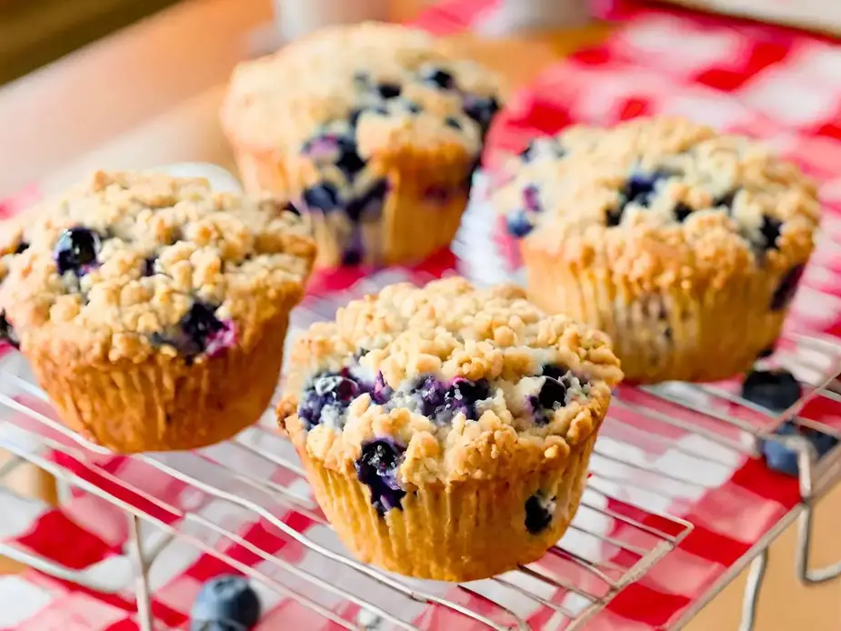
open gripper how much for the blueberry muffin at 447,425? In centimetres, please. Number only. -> 7.2
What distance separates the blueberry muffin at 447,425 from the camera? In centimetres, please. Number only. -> 37.2
